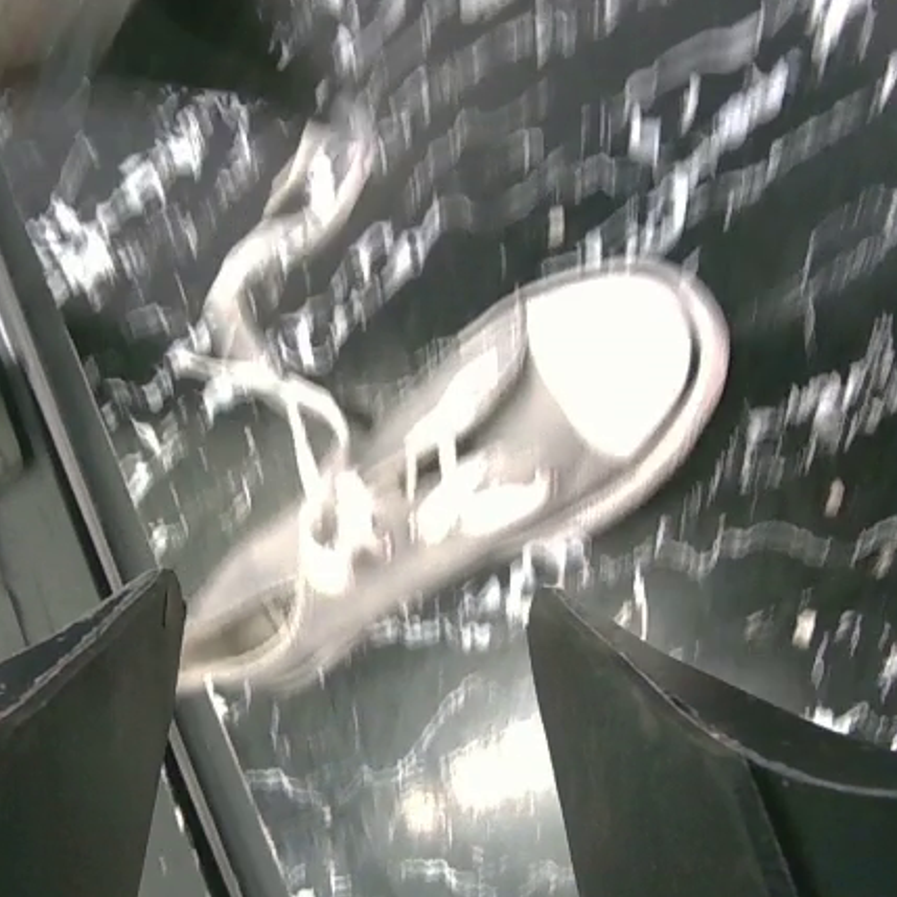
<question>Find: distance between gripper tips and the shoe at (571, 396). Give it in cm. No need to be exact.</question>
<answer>The separation between the fingertips and the shoe at (571, 396) measures 18 centimetres.</answer>
